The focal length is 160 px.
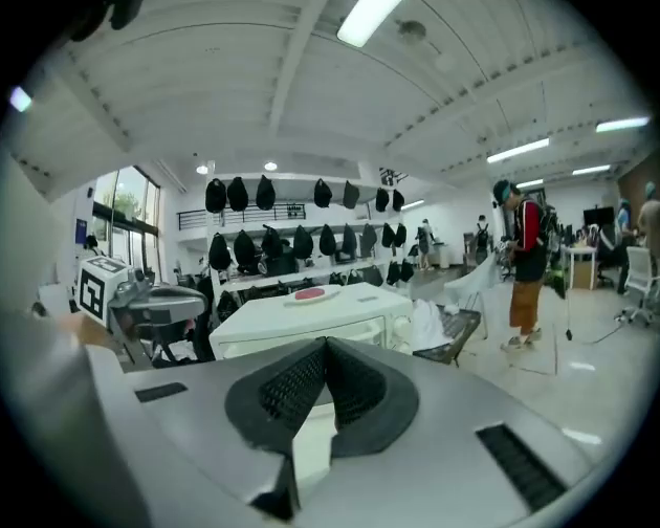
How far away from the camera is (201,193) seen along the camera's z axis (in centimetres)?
554.6

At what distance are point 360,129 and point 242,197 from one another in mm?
2108

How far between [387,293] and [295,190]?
1.505m

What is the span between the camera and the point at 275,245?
114.8 centimetres

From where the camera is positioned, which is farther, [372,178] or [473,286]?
[372,178]

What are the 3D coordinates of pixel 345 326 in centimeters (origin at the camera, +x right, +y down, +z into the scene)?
(3.0, 12.4, 30.3)

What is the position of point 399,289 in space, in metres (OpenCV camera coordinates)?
(0.865, 0.321, 1.870)

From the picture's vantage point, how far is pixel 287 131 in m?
1.792

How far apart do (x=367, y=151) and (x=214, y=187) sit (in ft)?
8.003

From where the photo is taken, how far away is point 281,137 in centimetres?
179.1

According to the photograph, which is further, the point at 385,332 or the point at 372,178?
the point at 372,178

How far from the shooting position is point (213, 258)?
95.9 cm

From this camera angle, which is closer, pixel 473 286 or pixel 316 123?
pixel 473 286

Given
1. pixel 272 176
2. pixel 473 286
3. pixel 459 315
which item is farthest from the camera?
pixel 473 286

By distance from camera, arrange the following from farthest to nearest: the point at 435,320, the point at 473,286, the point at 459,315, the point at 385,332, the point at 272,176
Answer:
the point at 473,286 → the point at 272,176 → the point at 459,315 → the point at 435,320 → the point at 385,332

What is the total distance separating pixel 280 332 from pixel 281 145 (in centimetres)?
243.9

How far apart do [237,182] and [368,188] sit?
1.335 m

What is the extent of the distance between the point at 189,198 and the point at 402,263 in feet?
28.354

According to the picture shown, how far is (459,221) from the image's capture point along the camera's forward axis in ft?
13.253

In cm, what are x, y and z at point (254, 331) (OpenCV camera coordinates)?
(-14.1, 12.6, 26.7)

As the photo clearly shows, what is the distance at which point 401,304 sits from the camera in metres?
0.315

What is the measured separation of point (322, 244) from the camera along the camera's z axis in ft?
4.431

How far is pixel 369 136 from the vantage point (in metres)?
2.134
